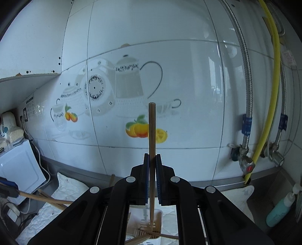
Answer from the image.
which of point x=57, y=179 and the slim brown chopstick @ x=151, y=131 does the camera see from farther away point x=57, y=179
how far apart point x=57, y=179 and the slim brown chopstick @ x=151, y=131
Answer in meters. 0.657
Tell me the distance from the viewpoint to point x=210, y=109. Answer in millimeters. 227
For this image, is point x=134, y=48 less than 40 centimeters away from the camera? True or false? True.
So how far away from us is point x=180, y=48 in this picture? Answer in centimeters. 19.8
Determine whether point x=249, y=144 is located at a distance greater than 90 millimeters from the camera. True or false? True.
